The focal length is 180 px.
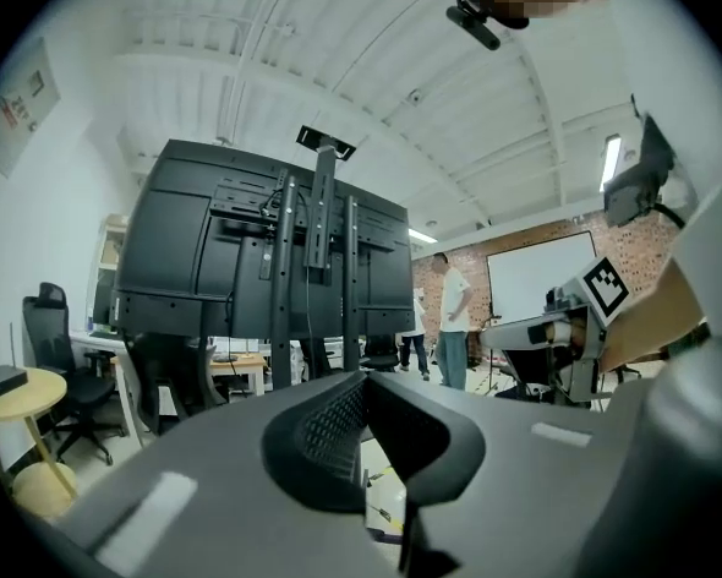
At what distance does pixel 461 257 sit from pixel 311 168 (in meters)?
3.38

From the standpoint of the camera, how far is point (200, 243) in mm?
447

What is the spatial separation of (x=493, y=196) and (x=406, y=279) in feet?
9.49

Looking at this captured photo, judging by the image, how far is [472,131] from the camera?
1397 mm

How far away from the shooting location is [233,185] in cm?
43.8

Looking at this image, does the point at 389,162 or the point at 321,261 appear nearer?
the point at 321,261

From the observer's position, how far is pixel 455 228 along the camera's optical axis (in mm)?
3686

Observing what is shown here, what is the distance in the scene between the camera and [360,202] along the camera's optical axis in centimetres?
80.3

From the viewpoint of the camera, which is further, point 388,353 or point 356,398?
point 388,353

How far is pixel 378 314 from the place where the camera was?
73.9 cm

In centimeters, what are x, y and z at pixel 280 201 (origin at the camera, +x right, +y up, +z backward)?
(-23.8, 25.8, -49.0)

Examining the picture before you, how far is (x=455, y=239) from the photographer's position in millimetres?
3802

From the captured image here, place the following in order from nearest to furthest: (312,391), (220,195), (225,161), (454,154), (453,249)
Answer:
(312,391)
(220,195)
(225,161)
(454,154)
(453,249)

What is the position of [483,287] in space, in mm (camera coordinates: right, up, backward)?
(2422, 23, -3235)

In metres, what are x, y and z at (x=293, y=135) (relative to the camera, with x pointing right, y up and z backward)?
(-0.728, 1.618, -1.538)

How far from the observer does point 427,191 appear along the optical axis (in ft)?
8.35

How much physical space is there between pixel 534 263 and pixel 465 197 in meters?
1.49

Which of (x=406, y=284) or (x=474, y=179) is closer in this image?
(x=406, y=284)

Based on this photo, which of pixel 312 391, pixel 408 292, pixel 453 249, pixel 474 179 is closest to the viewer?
pixel 312 391

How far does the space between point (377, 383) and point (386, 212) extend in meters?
0.91

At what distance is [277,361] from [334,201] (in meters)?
0.56

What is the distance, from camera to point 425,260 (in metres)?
4.42

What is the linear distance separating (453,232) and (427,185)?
1849 mm
